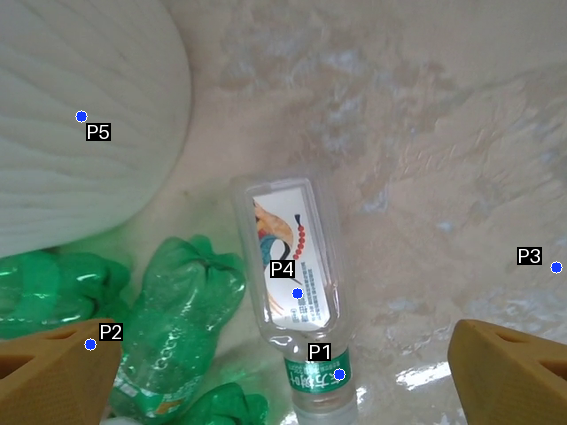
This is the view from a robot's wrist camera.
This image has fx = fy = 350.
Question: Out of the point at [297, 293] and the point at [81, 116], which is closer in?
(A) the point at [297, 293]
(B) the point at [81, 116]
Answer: B

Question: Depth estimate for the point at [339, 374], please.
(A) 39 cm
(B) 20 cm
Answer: B

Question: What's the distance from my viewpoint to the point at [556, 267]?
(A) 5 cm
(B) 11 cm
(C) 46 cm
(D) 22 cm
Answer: D

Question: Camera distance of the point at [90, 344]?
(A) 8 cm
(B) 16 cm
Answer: A

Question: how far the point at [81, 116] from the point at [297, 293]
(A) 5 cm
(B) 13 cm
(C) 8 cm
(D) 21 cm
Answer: B

